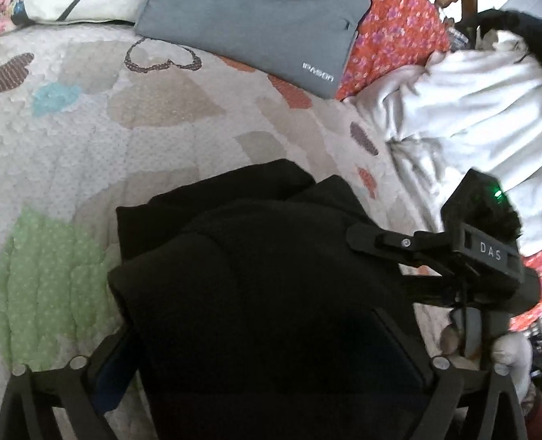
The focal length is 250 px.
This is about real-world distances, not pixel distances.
The segment joining the point at [174, 396] and the point at [388, 216] has a length of 359 millimeters.
In camera coordinates, the point at [322, 107] has a depth of 401 millimeters.
The real-world distance between the point at [387, 212] and the point at [201, 417] is approximately 357 millimeters.
Looking through the camera, the point at [118, 123] is about 160 millimeters away.
